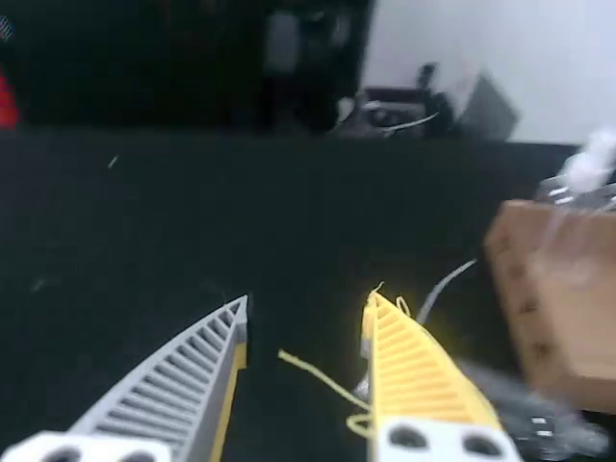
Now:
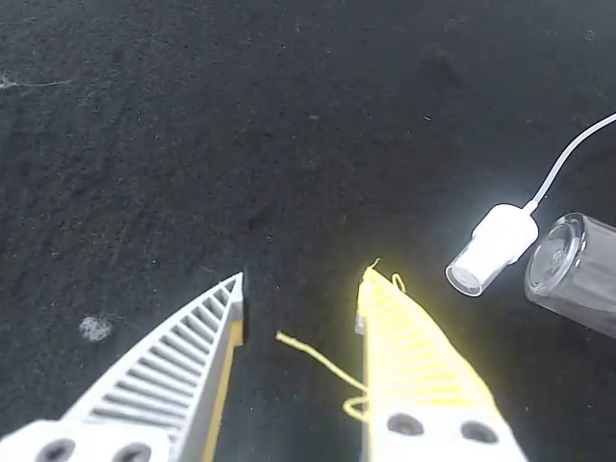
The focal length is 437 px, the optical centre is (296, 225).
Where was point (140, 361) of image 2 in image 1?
on the gripper
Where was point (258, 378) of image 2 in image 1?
out of view
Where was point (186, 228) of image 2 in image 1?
hidden
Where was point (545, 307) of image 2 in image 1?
hidden
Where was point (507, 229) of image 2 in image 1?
hidden
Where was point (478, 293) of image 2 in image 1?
hidden
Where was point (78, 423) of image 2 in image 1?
on the gripper
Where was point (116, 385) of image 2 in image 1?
on the gripper
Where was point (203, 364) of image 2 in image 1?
on the gripper
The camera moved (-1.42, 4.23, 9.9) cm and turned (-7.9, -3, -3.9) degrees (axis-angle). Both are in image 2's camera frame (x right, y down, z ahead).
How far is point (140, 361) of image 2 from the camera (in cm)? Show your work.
Match in image 1: it moves with the camera, so can't triangulate
Depth by eye ≈ 8.9 cm
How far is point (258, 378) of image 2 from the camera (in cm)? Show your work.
Match in image 1: out of view, so can't triangulate
Depth by eye ≈ 16.9 cm
